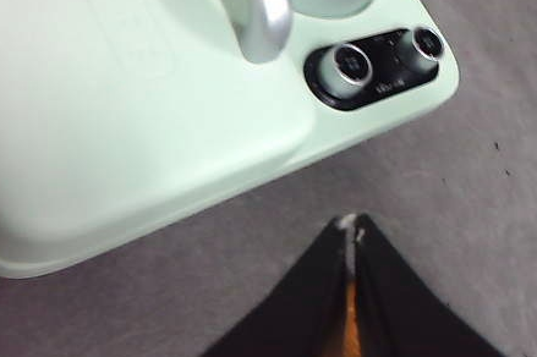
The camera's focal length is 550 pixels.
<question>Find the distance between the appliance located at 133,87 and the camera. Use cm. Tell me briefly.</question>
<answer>The depth of the appliance located at 133,87 is 26 cm.</answer>
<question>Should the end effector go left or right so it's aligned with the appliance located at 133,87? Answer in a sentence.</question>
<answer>The side of the gripper that the appliance located at 133,87 is on is the left.</answer>
